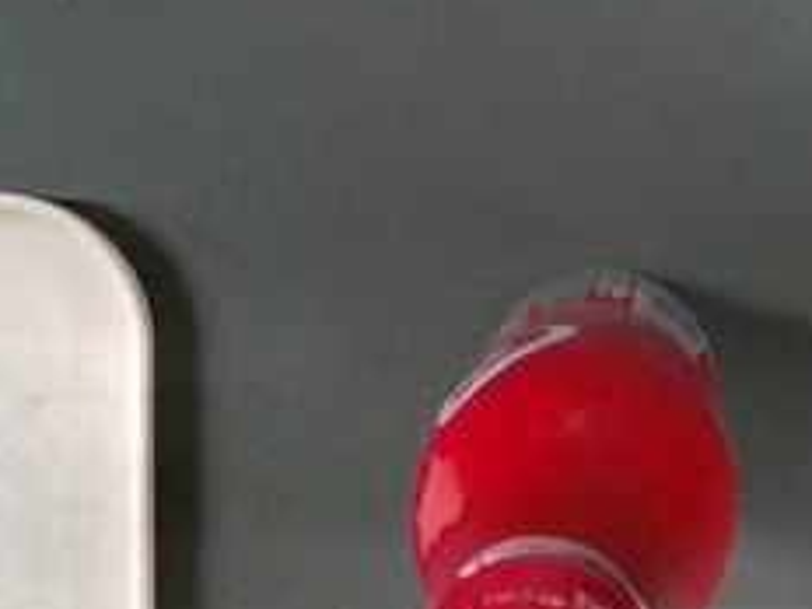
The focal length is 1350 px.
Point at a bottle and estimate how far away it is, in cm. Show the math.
Location: (572, 484)
Opposite edges: (414, 553), (721, 569)
Size in pixels = √((721 - 414)² + (569 - 553)²) = 307 px
True size ≈ 4.4 cm
Depth = focal length · true size / size in pixels = 1350 · 4.4 / 307 = 19.3 cm
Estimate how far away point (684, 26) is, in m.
0.302
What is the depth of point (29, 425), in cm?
31.1
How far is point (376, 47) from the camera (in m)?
0.303
